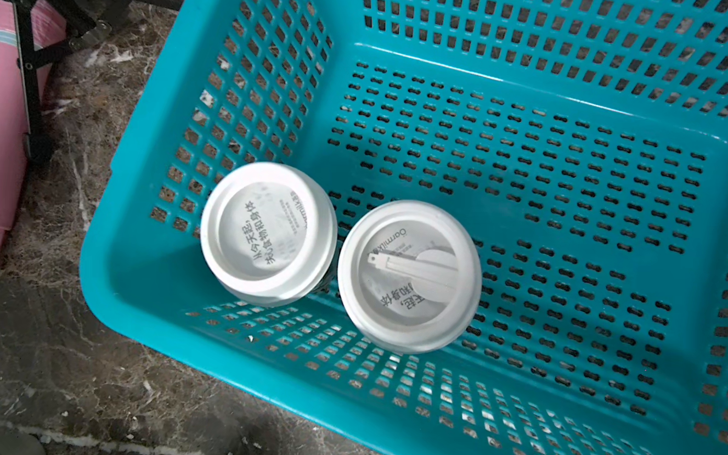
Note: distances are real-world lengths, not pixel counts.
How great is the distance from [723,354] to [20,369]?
0.471 meters

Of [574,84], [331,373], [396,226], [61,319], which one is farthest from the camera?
[61,319]

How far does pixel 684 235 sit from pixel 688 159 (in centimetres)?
4.9

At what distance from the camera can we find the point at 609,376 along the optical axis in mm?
216

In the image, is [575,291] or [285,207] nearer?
[285,207]

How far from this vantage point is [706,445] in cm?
18.1

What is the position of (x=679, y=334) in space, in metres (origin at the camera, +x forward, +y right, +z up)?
(0.216, 0.197, -0.062)

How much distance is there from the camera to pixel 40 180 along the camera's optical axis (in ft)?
1.058

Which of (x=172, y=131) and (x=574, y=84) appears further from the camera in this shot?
(x=574, y=84)

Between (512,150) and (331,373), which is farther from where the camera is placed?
(512,150)

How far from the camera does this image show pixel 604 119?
0.259 meters

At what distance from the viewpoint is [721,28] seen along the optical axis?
0.199m

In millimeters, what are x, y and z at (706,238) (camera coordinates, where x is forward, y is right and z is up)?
(229, 221, -7)

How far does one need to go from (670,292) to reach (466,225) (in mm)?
134

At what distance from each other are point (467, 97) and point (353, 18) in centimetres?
9.9

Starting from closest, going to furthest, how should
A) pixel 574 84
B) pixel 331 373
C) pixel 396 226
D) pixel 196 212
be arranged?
pixel 331 373 → pixel 396 226 → pixel 196 212 → pixel 574 84

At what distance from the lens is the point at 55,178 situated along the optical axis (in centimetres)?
32.0

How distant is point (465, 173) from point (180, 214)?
0.184m

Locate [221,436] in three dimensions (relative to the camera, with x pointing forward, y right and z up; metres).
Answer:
(0.246, -0.098, -0.134)

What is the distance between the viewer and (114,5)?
308 millimetres

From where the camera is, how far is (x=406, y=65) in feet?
0.962

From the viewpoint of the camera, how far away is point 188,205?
262 millimetres

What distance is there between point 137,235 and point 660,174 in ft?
1.044
